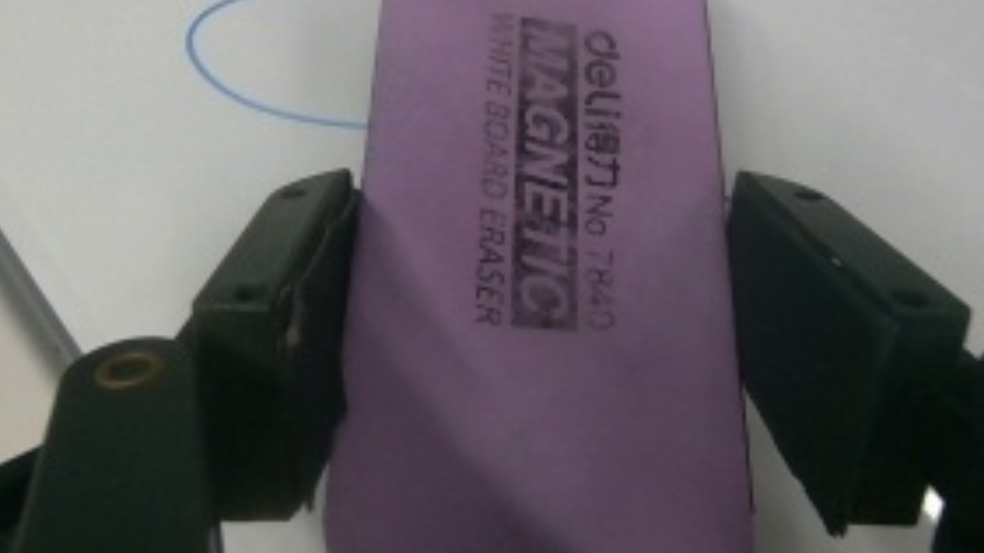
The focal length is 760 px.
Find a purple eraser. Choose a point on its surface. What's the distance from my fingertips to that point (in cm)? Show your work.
Where the fingertips would meet: at (524, 236), depth ≈ 11.2 cm
Purple eraser: at (541, 477), depth ≈ 8.2 cm
Ahead = object depth − fingertip depth = 8.2 − 11.2 = -3.0 cm
Right of the fingertips ≈ -0.1 cm
Down from the fingertips ≈ 2.4 cm
Straight-line distance = √(ahead² + right² + down²) = √((-3.0)² + (-0.1)² + 2.4²) = 3.8 cm
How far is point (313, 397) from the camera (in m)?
0.077
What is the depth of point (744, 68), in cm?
14.6
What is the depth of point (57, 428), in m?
0.058
